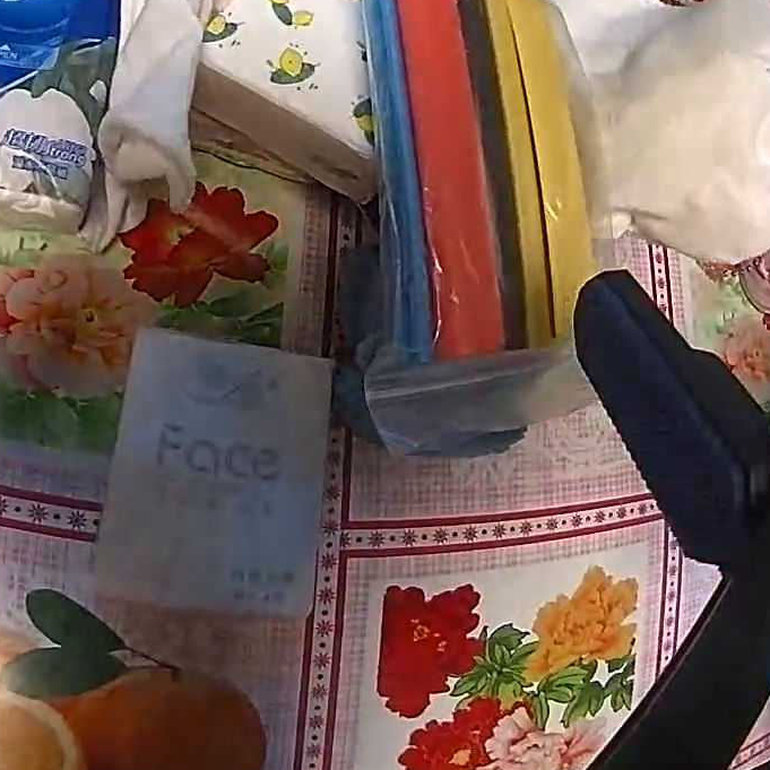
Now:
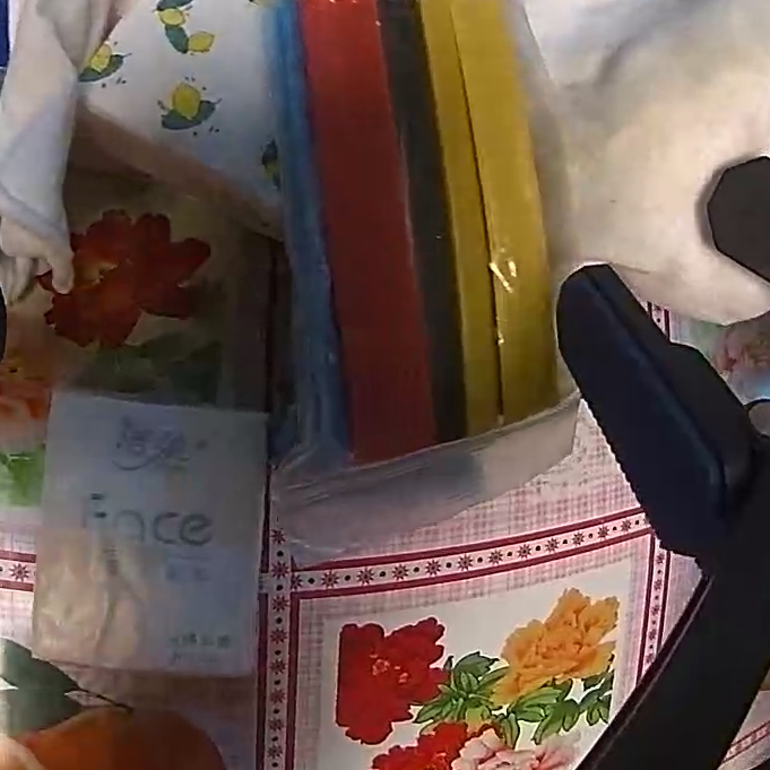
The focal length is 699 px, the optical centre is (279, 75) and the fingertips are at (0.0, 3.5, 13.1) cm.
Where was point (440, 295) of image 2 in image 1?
[505, 222]
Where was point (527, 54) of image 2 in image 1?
[564, 48]
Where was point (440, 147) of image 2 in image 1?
[502, 102]
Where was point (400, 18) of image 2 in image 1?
[470, 1]
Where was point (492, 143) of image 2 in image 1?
[541, 108]
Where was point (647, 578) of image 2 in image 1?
[663, 562]
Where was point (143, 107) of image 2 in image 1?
[254, 65]
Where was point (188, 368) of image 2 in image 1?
[253, 327]
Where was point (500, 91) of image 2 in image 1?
[546, 68]
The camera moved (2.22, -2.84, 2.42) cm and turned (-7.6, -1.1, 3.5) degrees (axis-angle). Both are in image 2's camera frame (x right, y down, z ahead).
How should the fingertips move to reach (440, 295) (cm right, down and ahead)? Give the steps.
Match in image 1: (505, 222)
Lens distortion: small
Corrected for the turn = (505, 222) rotated by (7.6, 1.1, -3.5) degrees = (521, 114)
Parallax in y = 114 - 295 = -181 px
Pixels from centre = 114 - 75 = 39 px
Depth = (focal length × move down - pixels from centre × move ahead) / parallax = (699 × (-2.84) - 39 × 2.42) / (-181) = (-1985.16 - 94.38) / (-181) = -2079.54 / (-181) = 11.5 cm
Right of the camera ≈ 2.8 cm
Down from the camera ≈ 3.8 cm
From the fingertips = (right, down, depth) - fingertips = (2.8, 3.8, 11.5) - (0.0, 3.5, 13.1) = (2.8, 0.3, -1.6) cm
Between the fingers? maybe
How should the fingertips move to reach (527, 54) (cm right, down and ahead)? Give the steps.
Match in image 1: (564, 48)
Lens distortion: large, but it has little effect on this depth
Corrected for the turn = (564, 48) rotated by (7.6, 1.1, -3.5) degrees = (579, -65)
Parallax in y = -65 - 54 = -119 px
Pixels from centre = -65 - 75 = -140 px
Depth = (focal length × move down - pixels from centre × move ahead) / parallax = (699 × (-2.84) - (-140) × 2.42) / (-119) = (-1985.16 - (-338.8)) / (-119) = -1646.36 / (-119) = 13.8 cm
Right of the camera ≈ 5.2 cm
Down from the camera ≈ -0.4 cm
From the fingertips = (right, down, depth) - fingertips = (5.2, -0.4, 13.8) - (0.0, 3.5, 13.1) = (5.2, -3.9, 0.7) cm
Between the fingers? no
